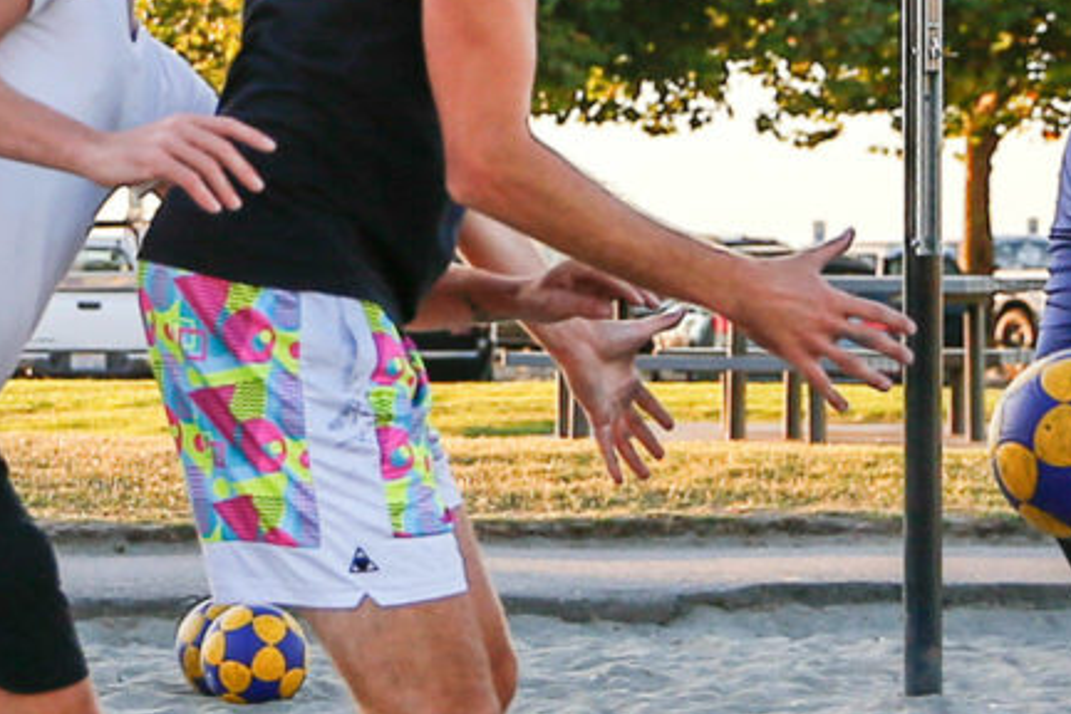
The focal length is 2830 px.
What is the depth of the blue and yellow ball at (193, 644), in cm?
857.8
